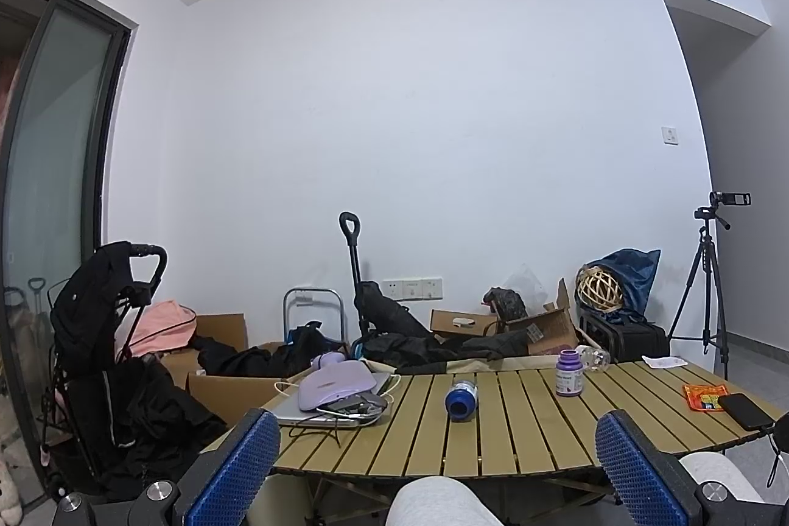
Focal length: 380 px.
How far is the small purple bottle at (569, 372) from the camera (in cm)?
84.1
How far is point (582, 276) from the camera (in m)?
1.43
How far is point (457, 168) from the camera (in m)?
1.51
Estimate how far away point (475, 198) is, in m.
1.52
